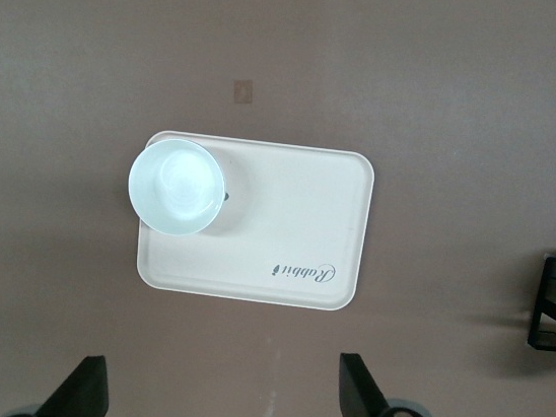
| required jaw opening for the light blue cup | 0.118 m |
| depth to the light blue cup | 0.521 m |
